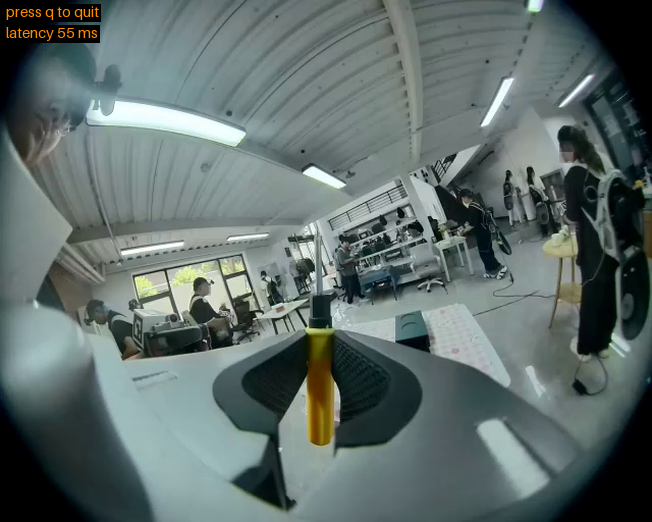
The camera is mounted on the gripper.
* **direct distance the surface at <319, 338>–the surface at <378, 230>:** 3.7 m
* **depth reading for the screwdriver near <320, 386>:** 0.1 m
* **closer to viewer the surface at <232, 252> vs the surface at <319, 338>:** the surface at <319, 338>
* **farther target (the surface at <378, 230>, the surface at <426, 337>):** the surface at <378, 230>
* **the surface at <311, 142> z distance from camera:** 1.8 m
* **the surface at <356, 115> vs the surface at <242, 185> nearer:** the surface at <356, 115>
